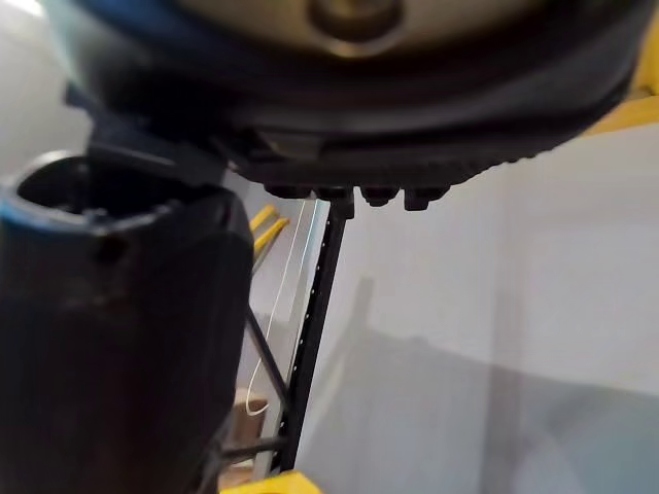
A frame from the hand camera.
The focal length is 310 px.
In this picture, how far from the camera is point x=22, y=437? ~3.5 cm
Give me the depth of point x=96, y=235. ~3.7 cm
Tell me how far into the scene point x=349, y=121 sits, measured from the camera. ~4.5 cm
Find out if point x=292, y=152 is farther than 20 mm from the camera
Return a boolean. True
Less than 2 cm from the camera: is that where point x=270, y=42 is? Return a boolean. False
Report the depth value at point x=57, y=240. ~3.6 cm
